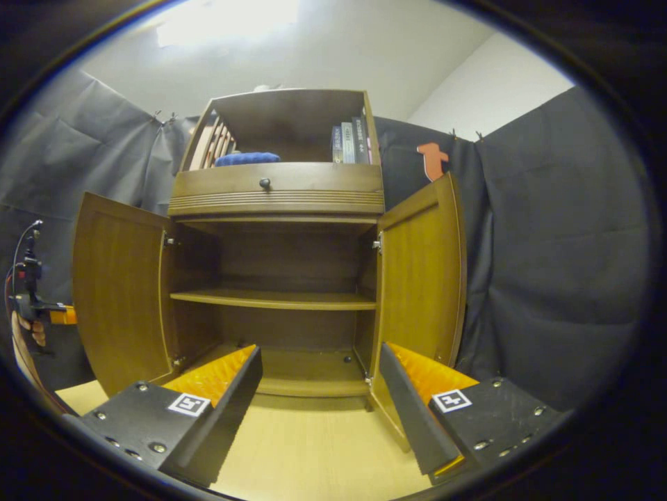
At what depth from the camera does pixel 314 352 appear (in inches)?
31.05

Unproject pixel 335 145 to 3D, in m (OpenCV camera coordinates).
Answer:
(0.011, -0.408, 0.688)

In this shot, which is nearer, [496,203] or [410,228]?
[410,228]

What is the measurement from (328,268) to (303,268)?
0.323 feet

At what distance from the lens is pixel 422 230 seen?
31.4 cm

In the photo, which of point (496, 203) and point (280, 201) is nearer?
point (280, 201)

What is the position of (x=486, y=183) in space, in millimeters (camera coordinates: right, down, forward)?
(878, -434, 995)

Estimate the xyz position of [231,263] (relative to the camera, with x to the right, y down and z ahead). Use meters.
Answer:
(-0.408, 0.057, 0.824)

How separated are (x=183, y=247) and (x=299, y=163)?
42.1cm

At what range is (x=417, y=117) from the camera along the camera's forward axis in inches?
76.32

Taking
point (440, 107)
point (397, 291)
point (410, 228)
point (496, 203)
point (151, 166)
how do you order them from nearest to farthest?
point (410, 228) < point (397, 291) < point (151, 166) < point (496, 203) < point (440, 107)

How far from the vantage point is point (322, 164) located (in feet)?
1.744

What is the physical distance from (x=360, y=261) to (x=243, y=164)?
52.3cm

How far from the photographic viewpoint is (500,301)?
2.721 feet

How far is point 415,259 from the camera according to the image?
0.336 metres

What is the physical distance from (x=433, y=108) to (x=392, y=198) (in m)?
1.701

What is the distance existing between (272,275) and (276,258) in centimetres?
7.5

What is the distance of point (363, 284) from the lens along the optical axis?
0.710m

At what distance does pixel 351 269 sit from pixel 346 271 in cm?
2.1

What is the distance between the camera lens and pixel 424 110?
1.805 meters

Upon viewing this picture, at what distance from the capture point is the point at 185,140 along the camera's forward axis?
2.689 ft

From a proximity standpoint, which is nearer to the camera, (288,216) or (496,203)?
(288,216)

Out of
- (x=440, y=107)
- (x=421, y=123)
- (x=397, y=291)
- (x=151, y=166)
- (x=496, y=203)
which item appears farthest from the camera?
(x=421, y=123)
